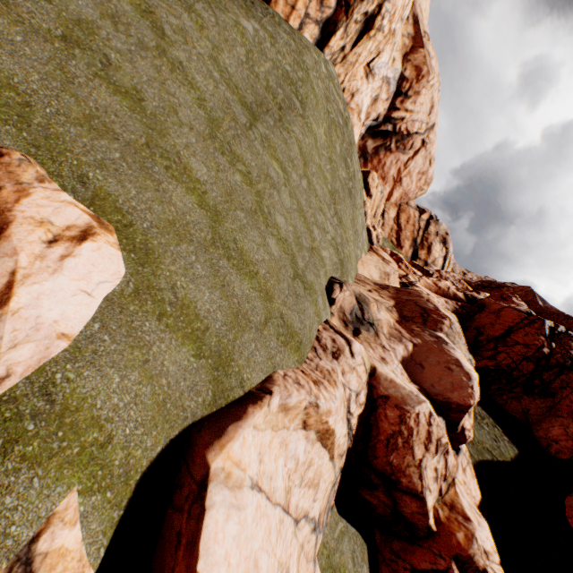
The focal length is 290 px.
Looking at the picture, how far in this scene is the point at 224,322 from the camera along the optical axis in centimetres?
786

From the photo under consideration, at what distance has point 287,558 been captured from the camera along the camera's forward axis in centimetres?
722

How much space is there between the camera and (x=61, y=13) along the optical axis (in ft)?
24.1

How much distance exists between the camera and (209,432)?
239 inches

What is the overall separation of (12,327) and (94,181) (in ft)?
11.9

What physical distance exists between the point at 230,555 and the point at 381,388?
9.31 metres

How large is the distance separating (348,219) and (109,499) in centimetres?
2104

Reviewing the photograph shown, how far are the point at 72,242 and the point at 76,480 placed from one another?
12.7ft

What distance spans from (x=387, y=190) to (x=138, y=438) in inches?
2271

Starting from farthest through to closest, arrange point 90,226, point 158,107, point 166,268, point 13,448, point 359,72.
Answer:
1. point 359,72
2. point 158,107
3. point 166,268
4. point 90,226
5. point 13,448

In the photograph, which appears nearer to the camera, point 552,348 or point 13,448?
point 13,448

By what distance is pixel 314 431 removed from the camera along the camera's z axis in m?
8.98

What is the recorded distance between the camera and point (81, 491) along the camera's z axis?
429 cm

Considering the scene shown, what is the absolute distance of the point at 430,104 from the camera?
144ft

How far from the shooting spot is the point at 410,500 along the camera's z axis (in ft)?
38.9

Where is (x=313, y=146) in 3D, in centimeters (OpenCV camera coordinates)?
(172, -883, 1806)

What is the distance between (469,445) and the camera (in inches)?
831

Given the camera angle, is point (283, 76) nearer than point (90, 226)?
No

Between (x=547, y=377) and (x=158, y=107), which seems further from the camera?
(x=547, y=377)

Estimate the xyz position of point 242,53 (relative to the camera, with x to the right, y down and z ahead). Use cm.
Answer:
(-221, -1164, 1430)

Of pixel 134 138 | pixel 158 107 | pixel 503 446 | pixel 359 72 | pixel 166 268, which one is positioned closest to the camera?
pixel 166 268

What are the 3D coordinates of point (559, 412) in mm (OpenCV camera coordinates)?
(26644, 12294, 28000)

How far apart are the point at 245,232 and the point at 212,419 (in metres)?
6.04
